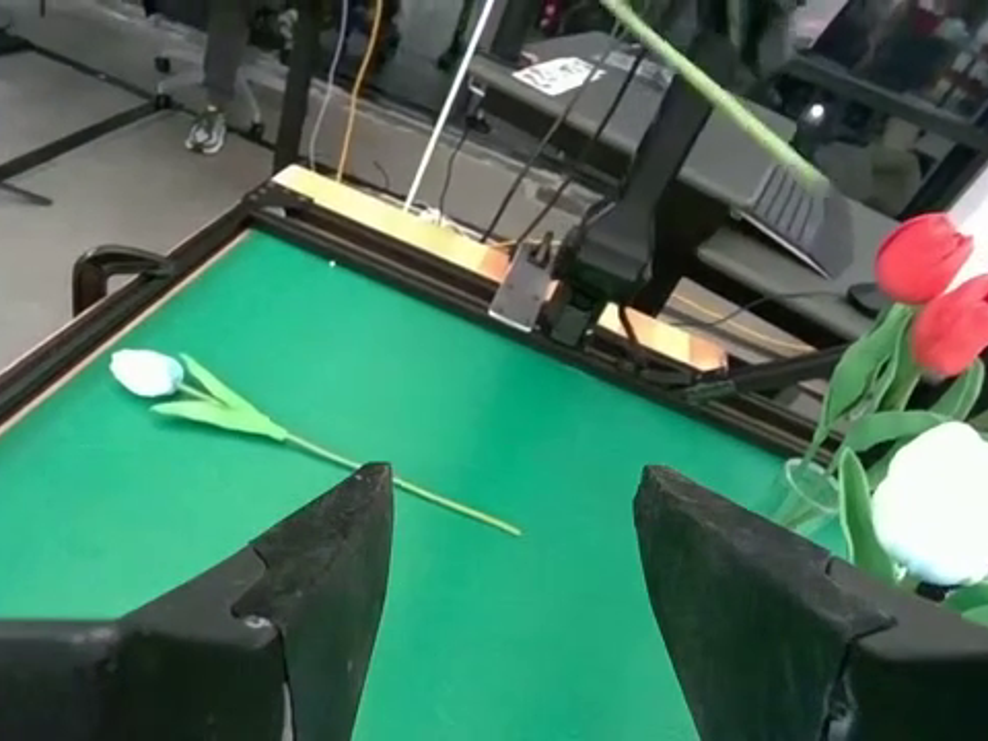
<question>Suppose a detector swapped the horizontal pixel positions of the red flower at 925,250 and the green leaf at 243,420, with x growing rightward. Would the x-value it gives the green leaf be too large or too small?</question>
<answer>too large</answer>
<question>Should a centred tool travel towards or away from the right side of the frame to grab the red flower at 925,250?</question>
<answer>towards</answer>
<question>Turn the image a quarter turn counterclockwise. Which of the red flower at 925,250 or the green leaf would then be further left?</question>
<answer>the red flower</answer>
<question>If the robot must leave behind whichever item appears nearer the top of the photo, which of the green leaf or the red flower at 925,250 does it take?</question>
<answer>the green leaf</answer>
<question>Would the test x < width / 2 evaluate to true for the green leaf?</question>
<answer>yes</answer>
